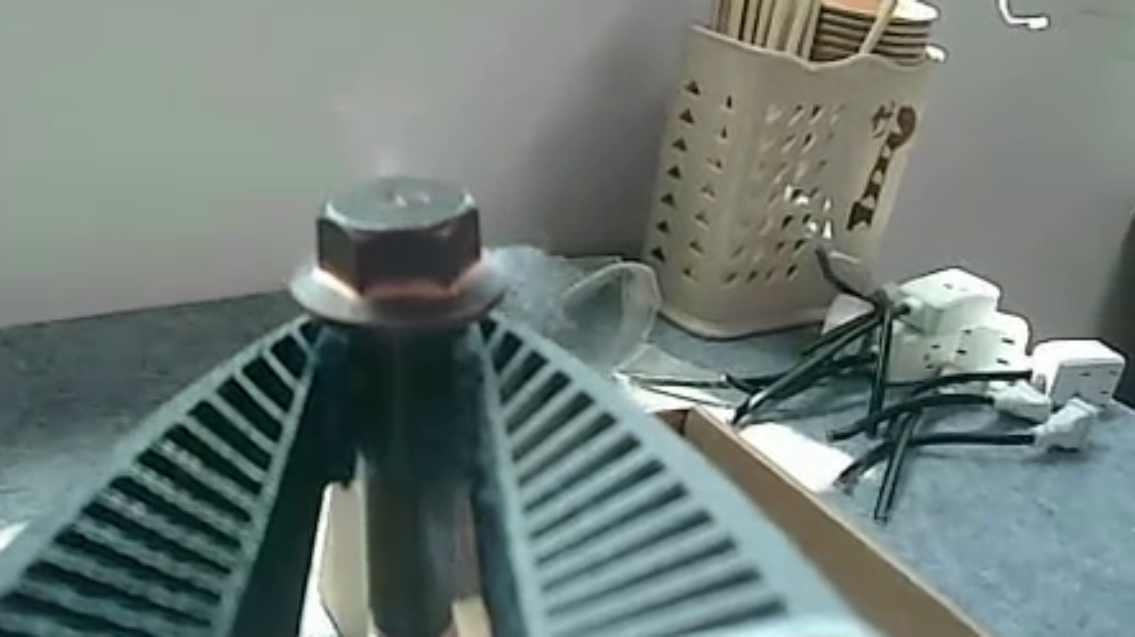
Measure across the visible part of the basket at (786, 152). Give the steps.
Actual size ~ 15.2 cm
Edges: (744, 334), (810, 66)
Size in the image = sqrt((810 - 744)**2 + (334 - 66)**2) = 276 px
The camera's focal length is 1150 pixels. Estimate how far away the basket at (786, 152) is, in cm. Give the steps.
Distance from the camera = focal length * actual size / size in the image = 1150 * 15.2 / 276 = 63.3 cm
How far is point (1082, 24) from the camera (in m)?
0.909
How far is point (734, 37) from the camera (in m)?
0.629
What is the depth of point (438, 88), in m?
0.592
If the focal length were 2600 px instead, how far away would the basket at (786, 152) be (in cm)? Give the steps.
Distance from the camera = focal length * actual size / size in the image = 2600 * 15.2 / 276 = 143.2 cm
